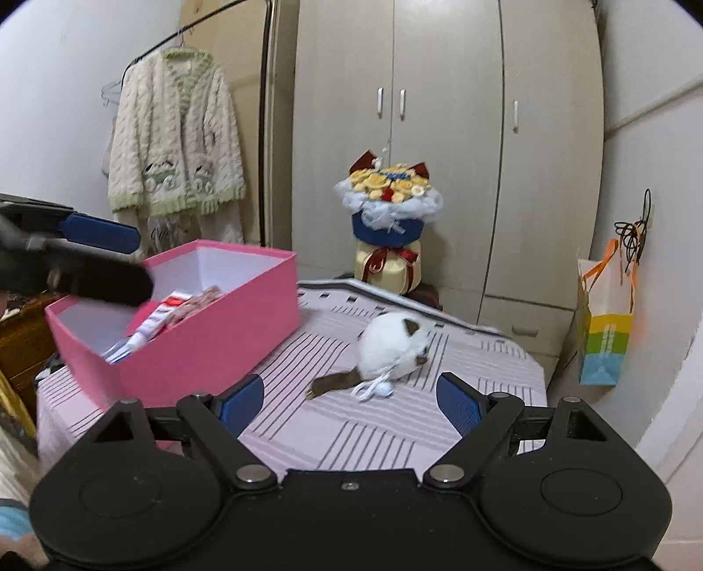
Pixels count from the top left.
closer one? the flower bouquet near (389,219) / the striped tablecloth near (378,422) It looks like the striped tablecloth is nearer.
When you look at this picture and think about how far things are from the camera, which would you say is nearer, the knitted cardigan near (175,140) or the colourful paper bag near (606,325)? The colourful paper bag, I think.
Distance from the flower bouquet near (389,219) to the striped tablecloth near (378,422)? Measure in mm. Close to 568 mm.
how far apart the point at (567,320) and the colourful paper bag near (606,325)
Measure in mm. roughly 512 mm
Is the distance from the camera to the point at (244,106) greater than the distance to the pink open box near (211,325)? (Y/N) Y
What's the camera depth reading for the point at (254,113)? Measure in mm. 1154 mm from the camera.
What distance is the point at (444,318) from the camera at? Measure in mm. Maybe 572 mm.
